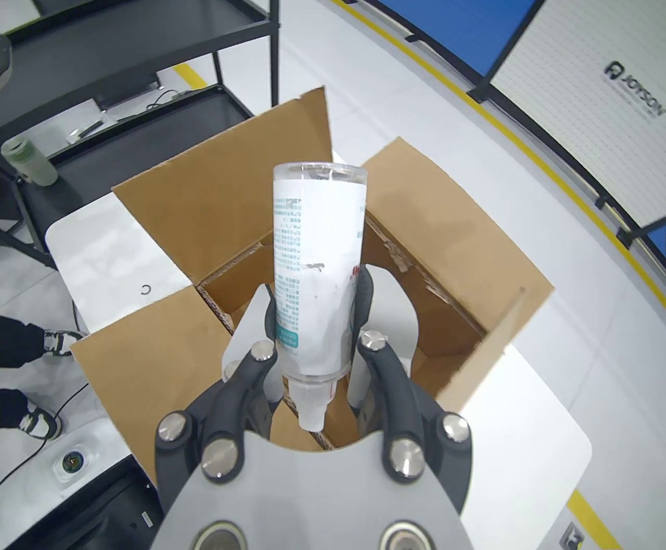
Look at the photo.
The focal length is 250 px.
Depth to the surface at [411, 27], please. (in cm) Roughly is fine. About 190 centimetres.
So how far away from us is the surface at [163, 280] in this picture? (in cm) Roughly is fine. About 43 centimetres.
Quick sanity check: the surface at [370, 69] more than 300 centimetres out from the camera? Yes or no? No.
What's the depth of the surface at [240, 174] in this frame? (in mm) About 252 millimetres.
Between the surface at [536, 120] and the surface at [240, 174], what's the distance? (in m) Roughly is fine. About 2.37 metres.
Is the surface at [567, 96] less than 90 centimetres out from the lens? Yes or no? No.
